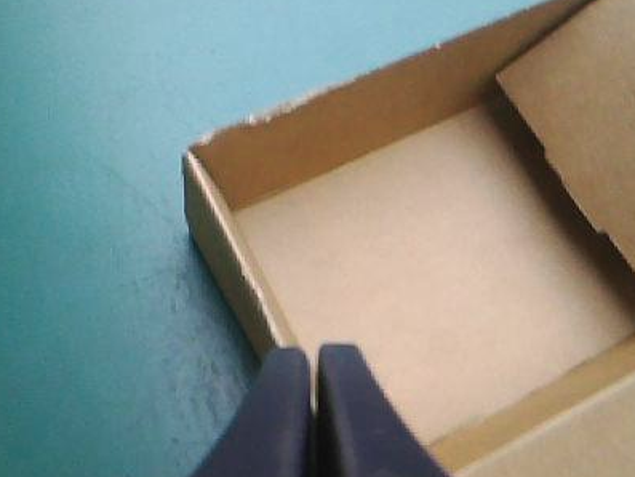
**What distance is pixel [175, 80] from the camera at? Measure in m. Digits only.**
0.509

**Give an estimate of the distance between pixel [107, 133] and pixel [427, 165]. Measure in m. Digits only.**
0.202

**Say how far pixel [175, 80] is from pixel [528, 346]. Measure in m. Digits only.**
0.276

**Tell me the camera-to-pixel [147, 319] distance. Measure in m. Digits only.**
0.455

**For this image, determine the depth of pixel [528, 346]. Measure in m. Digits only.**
0.474

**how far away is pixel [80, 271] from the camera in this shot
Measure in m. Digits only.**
0.457

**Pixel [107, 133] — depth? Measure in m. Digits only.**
0.488

